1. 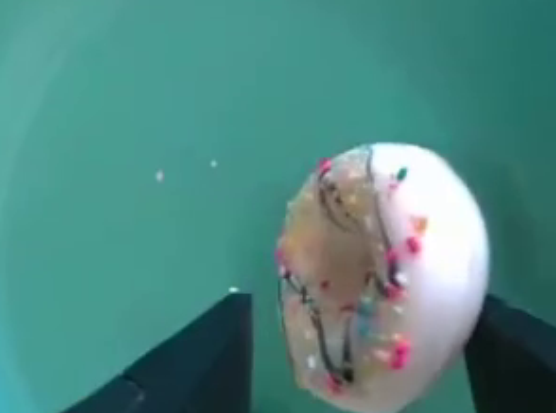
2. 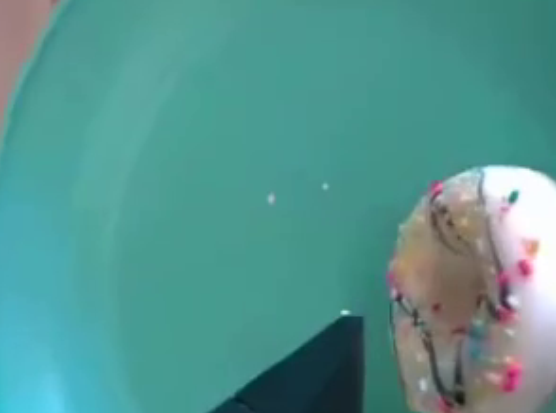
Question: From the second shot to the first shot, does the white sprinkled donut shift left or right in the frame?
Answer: left

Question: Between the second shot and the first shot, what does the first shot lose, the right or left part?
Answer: left

